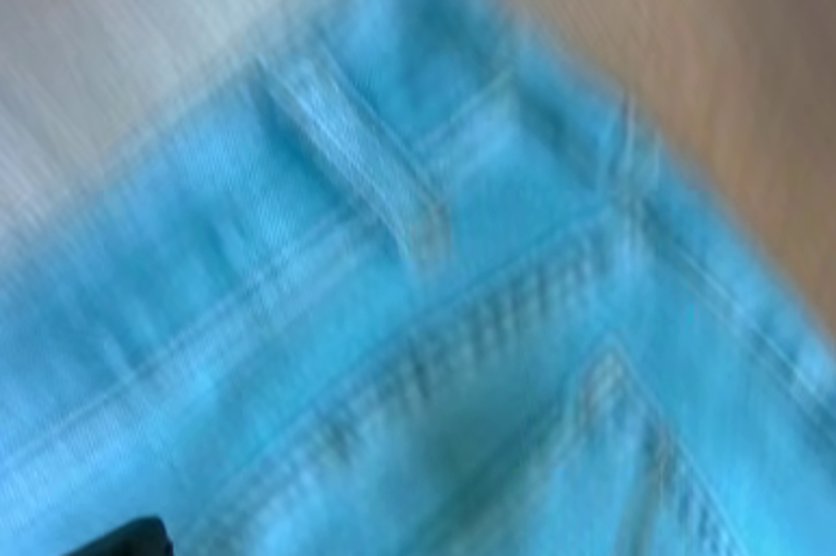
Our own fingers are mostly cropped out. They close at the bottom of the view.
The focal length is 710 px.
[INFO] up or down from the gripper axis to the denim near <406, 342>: down
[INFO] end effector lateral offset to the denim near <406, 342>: left 32 mm
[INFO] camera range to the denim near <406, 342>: 201 mm
